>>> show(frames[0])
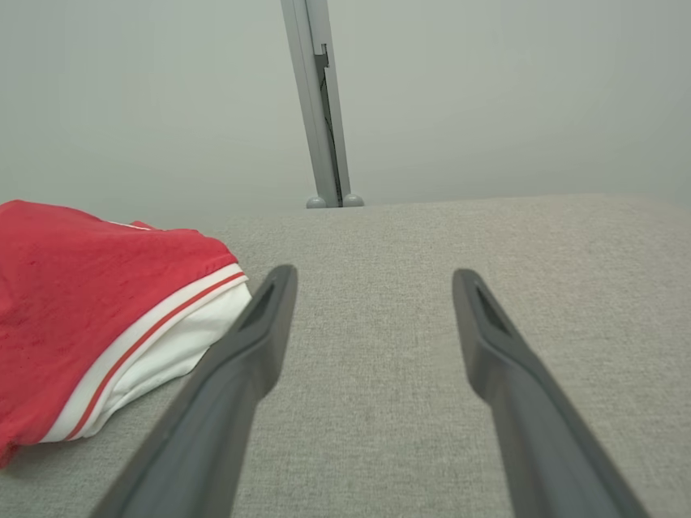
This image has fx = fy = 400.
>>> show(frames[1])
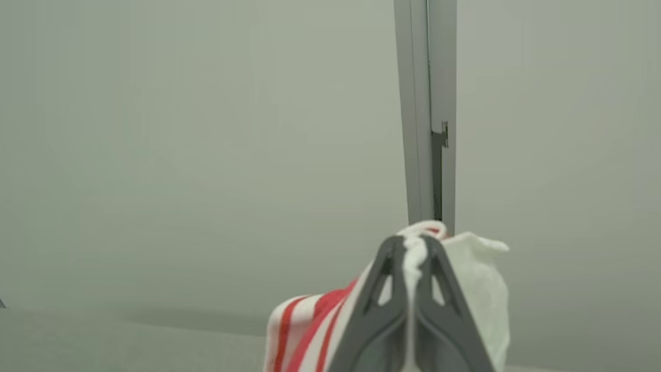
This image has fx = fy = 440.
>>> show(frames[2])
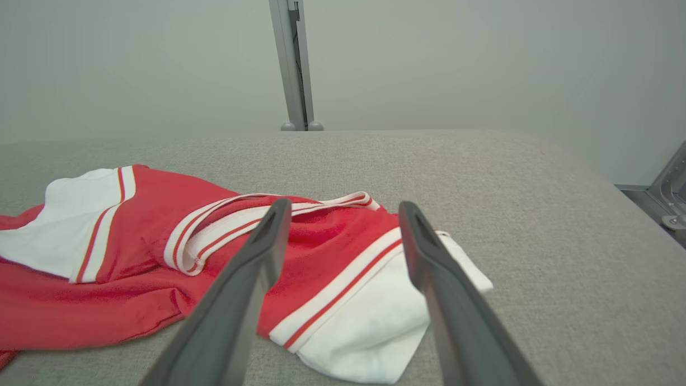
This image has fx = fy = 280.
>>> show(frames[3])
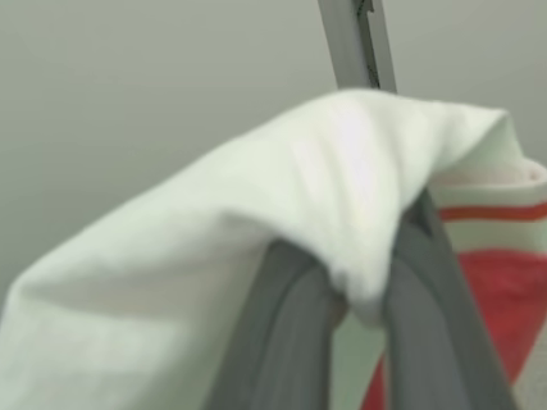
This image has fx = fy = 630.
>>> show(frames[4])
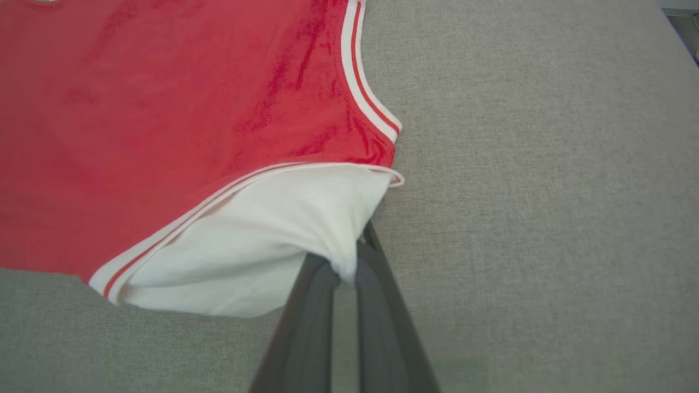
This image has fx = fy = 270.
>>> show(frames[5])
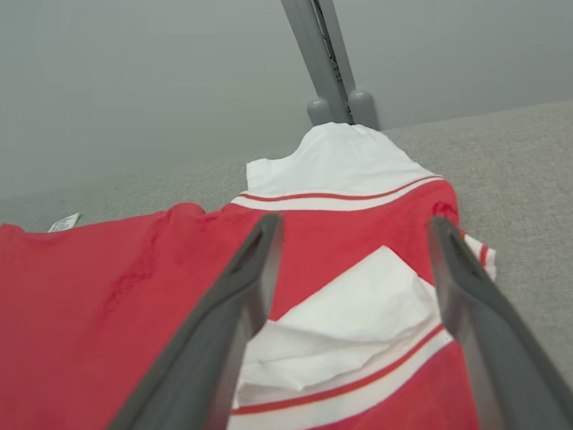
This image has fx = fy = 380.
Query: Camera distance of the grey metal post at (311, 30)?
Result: Approx. 51.7 centimetres.
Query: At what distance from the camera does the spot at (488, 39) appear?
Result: Approx. 45.9 centimetres.
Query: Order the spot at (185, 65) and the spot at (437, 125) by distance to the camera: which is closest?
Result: The spot at (437, 125).
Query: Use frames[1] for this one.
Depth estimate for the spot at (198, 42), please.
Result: Approx. 61.7 centimetres.
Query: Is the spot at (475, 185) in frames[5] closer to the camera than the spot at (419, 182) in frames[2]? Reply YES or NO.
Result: YES.
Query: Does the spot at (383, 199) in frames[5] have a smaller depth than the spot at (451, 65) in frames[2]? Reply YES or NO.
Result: YES.
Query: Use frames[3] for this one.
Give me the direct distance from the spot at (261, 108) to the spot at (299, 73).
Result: Approx. 6.7 centimetres.
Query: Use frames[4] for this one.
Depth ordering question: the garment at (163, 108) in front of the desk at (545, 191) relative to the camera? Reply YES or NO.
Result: NO.
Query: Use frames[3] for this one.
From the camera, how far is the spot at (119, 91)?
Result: Approx. 78.6 centimetres.
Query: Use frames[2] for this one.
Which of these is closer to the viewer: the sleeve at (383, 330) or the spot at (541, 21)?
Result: The sleeve at (383, 330).
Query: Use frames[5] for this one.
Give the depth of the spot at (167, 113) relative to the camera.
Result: Approx. 68.2 centimetres.
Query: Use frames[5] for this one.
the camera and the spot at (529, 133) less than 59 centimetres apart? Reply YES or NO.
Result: YES.
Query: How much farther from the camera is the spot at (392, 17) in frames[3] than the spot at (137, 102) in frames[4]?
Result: 41.4 centimetres.
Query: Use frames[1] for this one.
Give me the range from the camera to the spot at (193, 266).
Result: Approx. 81.2 centimetres.
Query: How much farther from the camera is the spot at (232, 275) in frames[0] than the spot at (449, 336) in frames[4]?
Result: 13.9 centimetres.
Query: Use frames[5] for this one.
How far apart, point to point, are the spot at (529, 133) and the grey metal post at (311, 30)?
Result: Approx. 36.1 centimetres.
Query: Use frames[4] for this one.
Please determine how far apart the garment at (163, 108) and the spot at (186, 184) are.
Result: Approx. 7.2 centimetres.
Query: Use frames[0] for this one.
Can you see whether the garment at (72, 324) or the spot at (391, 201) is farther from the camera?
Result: The spot at (391, 201).
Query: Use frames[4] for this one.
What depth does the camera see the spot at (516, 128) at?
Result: Approx. 18.6 centimetres.
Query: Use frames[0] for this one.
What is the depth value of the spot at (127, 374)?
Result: Approx. 24.8 centimetres.
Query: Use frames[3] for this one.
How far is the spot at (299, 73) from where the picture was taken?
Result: Approx. 69.6 centimetres.
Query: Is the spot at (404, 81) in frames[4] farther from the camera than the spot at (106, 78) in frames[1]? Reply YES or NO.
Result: NO.
